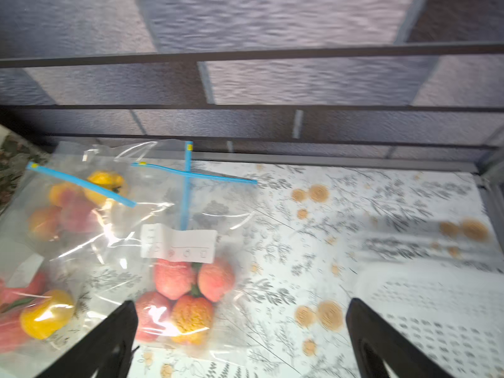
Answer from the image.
Hit the white basket @ (466, 314) from its right side, as seen in the image: would it move toward the picture's middle?
Answer: Yes
Suppose two copies of the peach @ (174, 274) slid sideways at the same speed in opposite directions. Which way, right or left, is the one that exits the photo last going?
Answer: Right
